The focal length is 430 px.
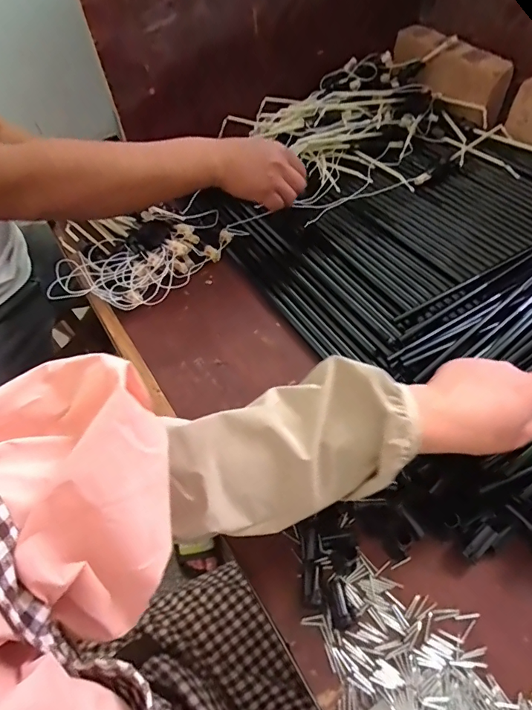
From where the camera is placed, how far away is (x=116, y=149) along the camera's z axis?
505 millimetres

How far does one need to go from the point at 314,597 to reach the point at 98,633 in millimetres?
193

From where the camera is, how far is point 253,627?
485 mm

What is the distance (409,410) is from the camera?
305 millimetres

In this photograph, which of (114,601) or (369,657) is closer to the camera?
(114,601)

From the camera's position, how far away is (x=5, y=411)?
0.893 feet

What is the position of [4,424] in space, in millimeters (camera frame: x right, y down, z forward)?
(-165, 44, 272)

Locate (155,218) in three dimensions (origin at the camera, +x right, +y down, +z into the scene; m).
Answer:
(-0.153, -0.187, 0.604)

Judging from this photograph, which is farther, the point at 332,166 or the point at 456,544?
the point at 332,166

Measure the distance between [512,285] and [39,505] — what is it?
0.54 m

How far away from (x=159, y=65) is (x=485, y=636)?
826 mm

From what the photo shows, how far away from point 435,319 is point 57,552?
0.46 metres

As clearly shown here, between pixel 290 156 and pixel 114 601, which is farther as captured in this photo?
pixel 290 156

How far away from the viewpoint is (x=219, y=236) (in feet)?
2.16

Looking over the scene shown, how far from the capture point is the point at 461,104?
2.597 ft

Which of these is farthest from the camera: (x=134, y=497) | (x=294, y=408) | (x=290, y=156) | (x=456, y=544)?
(x=290, y=156)

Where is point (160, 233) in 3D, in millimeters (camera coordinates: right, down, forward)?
(-147, -169, 611)

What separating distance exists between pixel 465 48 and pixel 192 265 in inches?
24.39

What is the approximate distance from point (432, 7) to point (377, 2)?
113 mm

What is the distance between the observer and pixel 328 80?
0.81 metres

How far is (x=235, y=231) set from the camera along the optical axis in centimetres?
66.8

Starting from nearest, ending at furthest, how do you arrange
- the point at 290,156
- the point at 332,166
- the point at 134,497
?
the point at 134,497 < the point at 290,156 < the point at 332,166

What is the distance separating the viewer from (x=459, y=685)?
0.34 meters
